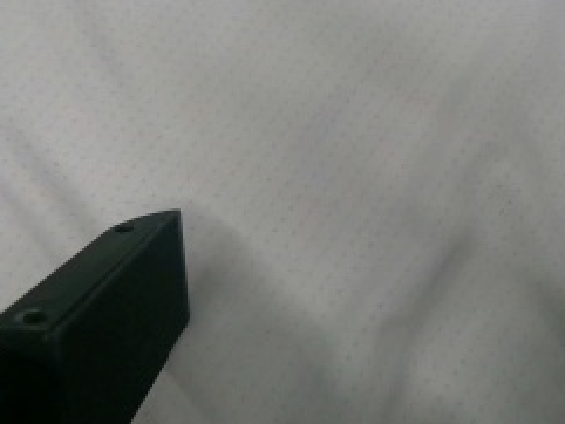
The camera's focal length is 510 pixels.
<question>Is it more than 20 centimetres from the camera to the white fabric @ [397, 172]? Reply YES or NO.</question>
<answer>NO.</answer>
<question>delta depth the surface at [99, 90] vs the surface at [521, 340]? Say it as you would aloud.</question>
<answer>Three centimetres.</answer>
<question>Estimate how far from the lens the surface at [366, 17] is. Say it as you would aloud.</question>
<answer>Fourteen centimetres.</answer>
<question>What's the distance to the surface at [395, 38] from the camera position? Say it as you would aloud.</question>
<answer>Fourteen centimetres.</answer>
